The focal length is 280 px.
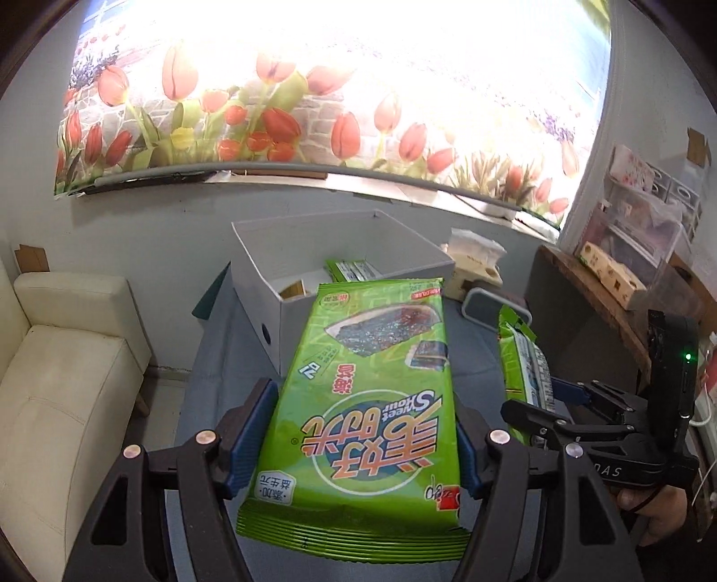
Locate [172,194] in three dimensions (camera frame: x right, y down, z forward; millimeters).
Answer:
(-414, -263, 489)

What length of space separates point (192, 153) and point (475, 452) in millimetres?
606

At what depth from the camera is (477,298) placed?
468 millimetres

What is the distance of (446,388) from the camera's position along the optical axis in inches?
3.58

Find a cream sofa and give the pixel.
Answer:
(67, 372)

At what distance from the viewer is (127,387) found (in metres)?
0.585

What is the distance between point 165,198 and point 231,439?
648 mm

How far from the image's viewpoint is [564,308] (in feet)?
3.047

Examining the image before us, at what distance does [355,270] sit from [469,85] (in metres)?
0.495

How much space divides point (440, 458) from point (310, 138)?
1.813 feet

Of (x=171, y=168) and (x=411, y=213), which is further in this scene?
(x=411, y=213)

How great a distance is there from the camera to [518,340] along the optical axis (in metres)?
0.198

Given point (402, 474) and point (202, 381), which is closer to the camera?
point (402, 474)

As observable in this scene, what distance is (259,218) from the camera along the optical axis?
57.3cm

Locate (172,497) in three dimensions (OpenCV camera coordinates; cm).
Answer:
(-18.1, 18.6, 18.1)

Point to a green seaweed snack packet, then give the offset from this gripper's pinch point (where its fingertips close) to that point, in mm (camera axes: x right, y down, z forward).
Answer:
(368,394), offset (5, -4, -35)

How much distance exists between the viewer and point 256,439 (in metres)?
0.085

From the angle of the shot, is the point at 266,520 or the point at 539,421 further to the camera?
the point at 539,421

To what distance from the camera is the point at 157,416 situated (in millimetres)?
748

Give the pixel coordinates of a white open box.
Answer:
(278,287)
